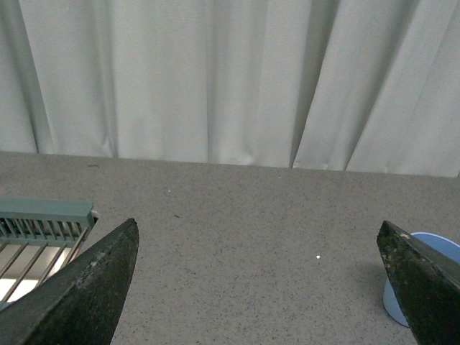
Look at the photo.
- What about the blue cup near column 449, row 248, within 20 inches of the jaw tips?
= yes
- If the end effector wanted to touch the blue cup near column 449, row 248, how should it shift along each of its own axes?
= 10.3 inches right, then 7.2 inches down, then 7.1 inches forward
